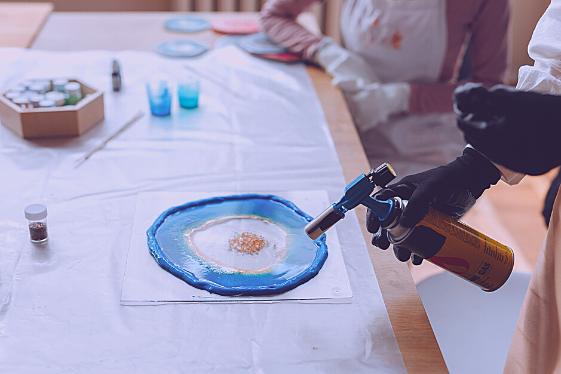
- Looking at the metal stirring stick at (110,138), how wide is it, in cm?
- Approximately 0.6 cm.
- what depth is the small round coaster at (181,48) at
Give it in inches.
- Its depth is about 75.0 in.
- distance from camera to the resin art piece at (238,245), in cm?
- I'd say 115.6 cm.
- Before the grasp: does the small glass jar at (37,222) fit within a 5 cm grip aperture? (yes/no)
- Yes
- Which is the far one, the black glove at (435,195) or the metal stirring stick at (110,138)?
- I think the metal stirring stick.
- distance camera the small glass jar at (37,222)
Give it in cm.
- About 113.8 cm from the camera.
